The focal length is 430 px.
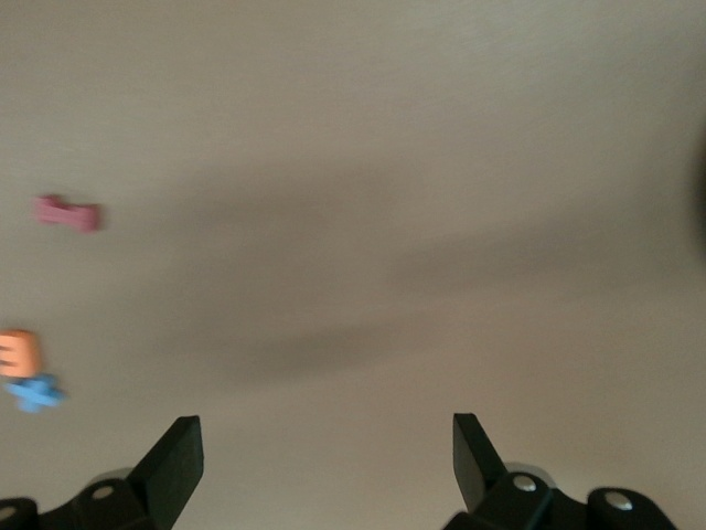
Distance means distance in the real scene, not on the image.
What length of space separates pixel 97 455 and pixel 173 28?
0.986ft

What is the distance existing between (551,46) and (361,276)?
0.161 metres

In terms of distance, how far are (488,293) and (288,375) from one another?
0.143 meters

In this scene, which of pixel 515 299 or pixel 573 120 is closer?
pixel 573 120

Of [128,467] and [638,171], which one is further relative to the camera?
[128,467]

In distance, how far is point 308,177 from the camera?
245mm

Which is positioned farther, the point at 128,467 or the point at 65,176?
the point at 128,467

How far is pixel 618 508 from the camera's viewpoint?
9.2cm

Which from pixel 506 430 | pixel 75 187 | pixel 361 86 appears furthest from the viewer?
pixel 506 430

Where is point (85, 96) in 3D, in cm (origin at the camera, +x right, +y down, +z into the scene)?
(-14.8, -9.3, 23.2)

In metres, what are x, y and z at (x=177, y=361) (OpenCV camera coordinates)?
(-0.121, 0.064, 0.288)

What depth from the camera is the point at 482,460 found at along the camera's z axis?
0.115 meters

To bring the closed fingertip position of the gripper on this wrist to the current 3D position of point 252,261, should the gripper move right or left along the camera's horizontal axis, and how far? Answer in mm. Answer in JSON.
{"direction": "left", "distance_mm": 53}

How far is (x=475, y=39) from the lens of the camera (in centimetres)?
21.9

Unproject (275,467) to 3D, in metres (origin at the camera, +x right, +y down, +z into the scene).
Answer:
(-0.060, 0.150, 0.318)

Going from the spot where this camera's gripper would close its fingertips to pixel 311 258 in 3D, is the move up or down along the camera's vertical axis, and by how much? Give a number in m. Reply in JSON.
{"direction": "up", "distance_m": 0.065}

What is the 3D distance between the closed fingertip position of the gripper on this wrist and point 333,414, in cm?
14.3

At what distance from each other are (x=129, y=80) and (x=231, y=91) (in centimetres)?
5.5

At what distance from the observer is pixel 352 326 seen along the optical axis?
0.906 ft

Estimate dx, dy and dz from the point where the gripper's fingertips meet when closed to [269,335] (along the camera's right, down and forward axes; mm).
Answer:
(-45, -15, 116)

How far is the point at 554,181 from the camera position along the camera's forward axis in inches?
9.55

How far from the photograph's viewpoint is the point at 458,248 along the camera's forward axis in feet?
0.844

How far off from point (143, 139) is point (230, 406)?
0.183 meters

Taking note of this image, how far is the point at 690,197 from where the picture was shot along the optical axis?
0.800 feet

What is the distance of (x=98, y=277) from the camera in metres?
0.268

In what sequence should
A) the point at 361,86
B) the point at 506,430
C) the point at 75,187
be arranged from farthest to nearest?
the point at 506,430 → the point at 75,187 → the point at 361,86

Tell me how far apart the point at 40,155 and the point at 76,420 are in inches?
7.40
